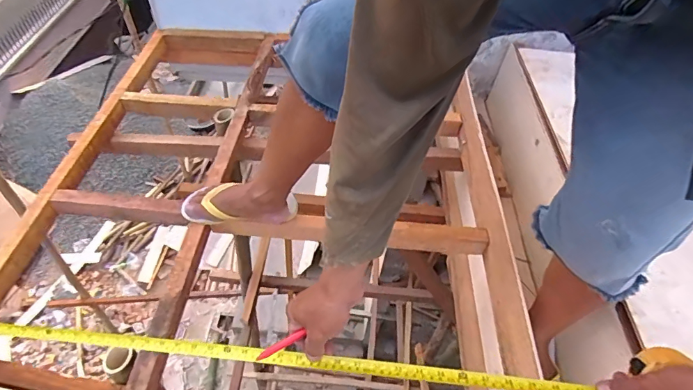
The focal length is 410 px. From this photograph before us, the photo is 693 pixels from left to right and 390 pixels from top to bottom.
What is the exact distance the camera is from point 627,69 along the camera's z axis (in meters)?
0.502

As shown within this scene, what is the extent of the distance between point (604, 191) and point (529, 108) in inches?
23.33

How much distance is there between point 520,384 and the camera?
0.506 meters

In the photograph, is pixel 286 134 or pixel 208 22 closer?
pixel 286 134

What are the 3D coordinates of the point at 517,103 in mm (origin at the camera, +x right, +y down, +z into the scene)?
(460, -251, 1176)

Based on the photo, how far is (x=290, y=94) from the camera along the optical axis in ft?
2.162

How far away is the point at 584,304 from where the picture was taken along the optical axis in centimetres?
85.1

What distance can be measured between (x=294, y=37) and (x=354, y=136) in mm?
313

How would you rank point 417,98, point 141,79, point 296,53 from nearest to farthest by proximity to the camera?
point 417,98
point 296,53
point 141,79

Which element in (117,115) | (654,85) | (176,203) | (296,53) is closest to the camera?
(654,85)

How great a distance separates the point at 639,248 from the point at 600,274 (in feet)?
0.347

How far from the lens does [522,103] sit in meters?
1.161

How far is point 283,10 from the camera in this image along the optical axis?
1.371 metres

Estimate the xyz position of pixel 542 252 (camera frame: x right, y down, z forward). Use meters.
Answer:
(0.524, 0.154, 1.186)

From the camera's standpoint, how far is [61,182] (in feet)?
3.162

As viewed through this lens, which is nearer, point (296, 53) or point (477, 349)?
point (296, 53)

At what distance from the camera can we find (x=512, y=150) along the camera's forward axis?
4.150 ft

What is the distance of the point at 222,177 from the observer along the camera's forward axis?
99.0 cm

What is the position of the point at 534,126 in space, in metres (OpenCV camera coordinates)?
(0.493, -0.184, 1.152)

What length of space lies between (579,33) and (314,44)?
32.3cm

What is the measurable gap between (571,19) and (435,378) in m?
0.454

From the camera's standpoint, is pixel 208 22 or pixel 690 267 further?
pixel 208 22

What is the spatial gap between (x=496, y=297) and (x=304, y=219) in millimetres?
412
